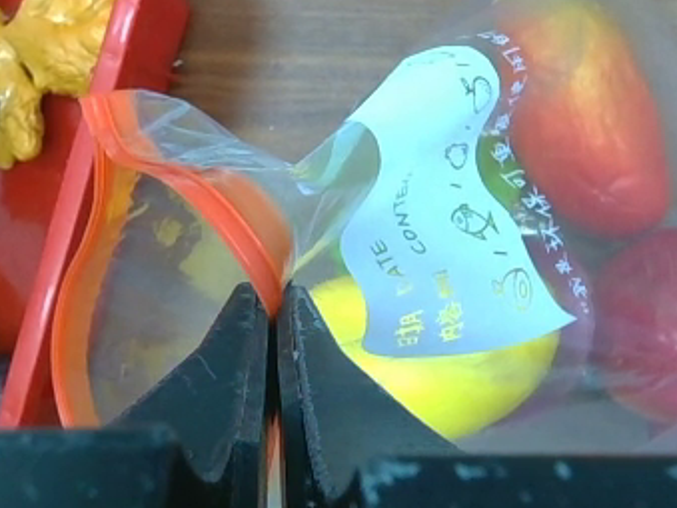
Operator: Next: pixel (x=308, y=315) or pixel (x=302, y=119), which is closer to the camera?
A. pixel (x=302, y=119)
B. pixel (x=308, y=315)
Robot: B
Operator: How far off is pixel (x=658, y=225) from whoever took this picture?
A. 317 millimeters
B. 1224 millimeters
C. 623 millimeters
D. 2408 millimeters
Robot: A
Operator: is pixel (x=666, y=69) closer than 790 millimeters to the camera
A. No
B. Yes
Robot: B
